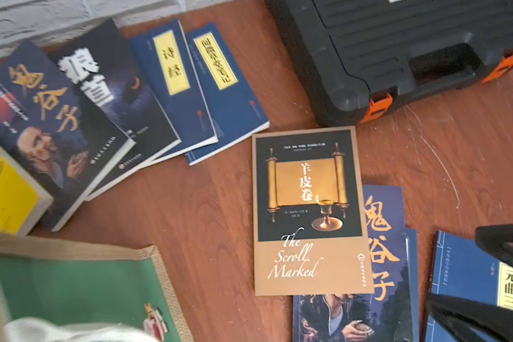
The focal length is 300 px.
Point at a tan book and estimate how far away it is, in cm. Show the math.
Pixel: (309, 213)
Endpoints: (253, 216), (364, 210)
Size in the image = √((364 - 253)² + (216 - 210)²) = 111 px
True size ≈ 14.7 cm
Distance from the camera = focal length · true size / size in the image = 300 · 14.7 / 111 = 39.7 cm
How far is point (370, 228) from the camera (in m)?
0.409
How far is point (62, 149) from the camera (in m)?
0.383
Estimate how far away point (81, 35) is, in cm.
42.7
